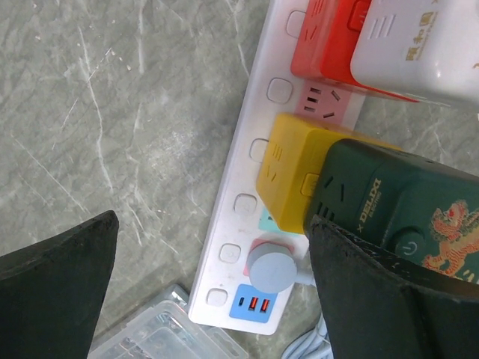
Can you see if the white power strip at (x=242, y=228) is left of the fingertips?
=> No.
Can you see if the yellow cube adapter is left of the fingertips?
=> No.
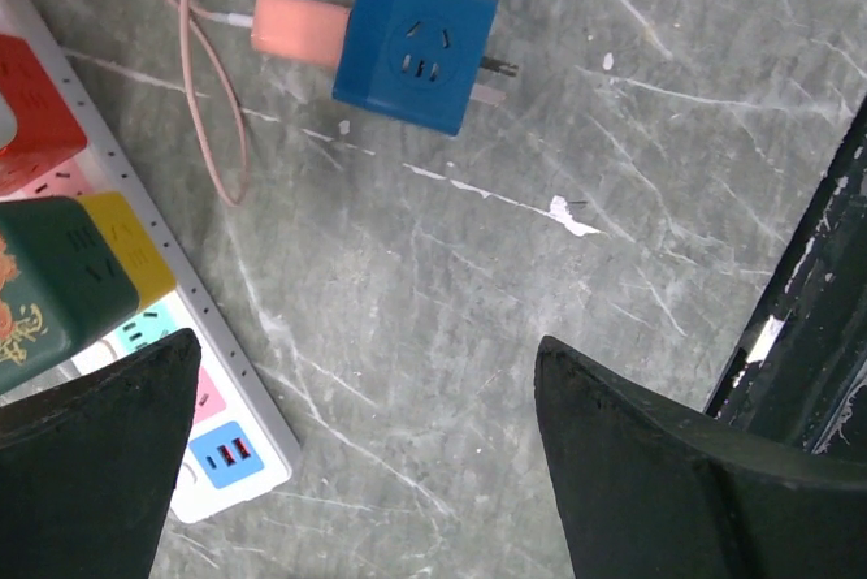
Can you see if the white power strip is left of the fingertips?
=> Yes.
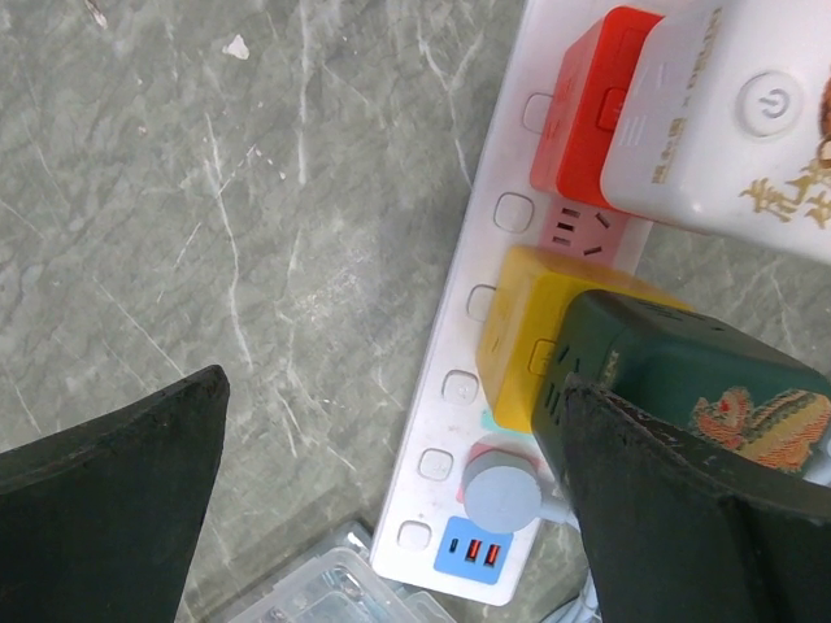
Can you see if the white power strip at (x=453, y=428) is left of the fingertips?
=> No.
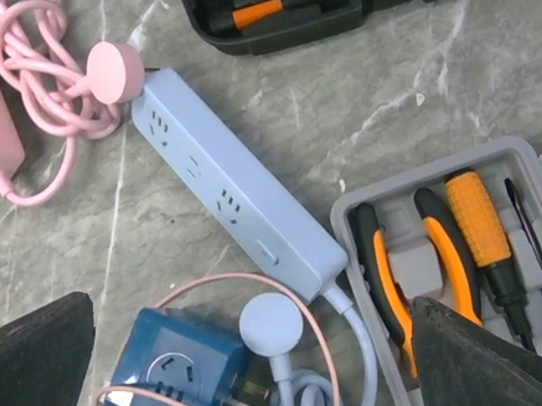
Can you see if the plug at (x=185, y=360) is left of the fingertips?
=> Yes.
